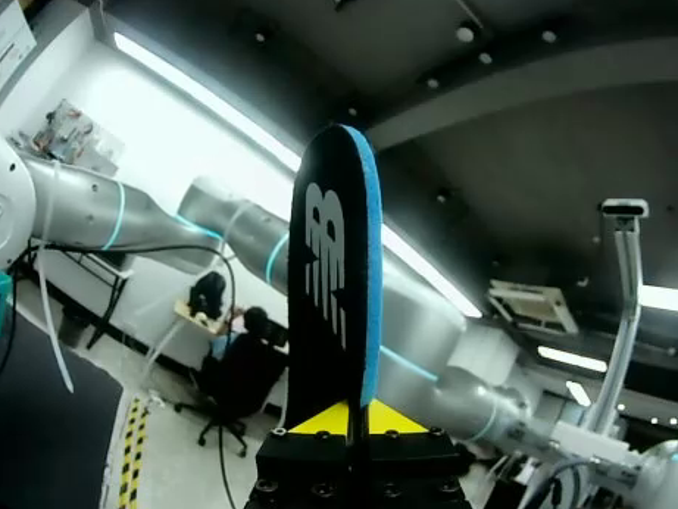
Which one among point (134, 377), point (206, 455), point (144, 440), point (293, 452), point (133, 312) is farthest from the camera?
point (133, 312)

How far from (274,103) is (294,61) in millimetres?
520

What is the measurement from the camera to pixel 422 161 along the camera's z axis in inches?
128.63

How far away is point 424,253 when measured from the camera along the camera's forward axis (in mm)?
3583

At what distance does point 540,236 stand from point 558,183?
0.912 m

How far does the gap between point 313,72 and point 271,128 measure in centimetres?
76.5

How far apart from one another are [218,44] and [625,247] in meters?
3.602

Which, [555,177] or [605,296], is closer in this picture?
[555,177]

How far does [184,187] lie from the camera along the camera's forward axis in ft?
9.179

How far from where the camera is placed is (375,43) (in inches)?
85.05

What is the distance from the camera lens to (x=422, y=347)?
351mm

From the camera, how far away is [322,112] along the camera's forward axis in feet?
10.280

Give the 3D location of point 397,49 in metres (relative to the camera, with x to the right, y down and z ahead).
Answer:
(0.437, -1.693, 2.104)

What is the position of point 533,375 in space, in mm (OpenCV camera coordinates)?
(3628, 2220, 4664)

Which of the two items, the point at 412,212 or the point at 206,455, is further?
the point at 412,212

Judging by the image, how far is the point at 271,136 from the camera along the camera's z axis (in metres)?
2.806

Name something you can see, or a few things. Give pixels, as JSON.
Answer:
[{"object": "insole", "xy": [334, 275]}]

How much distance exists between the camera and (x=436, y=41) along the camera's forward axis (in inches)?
73.08
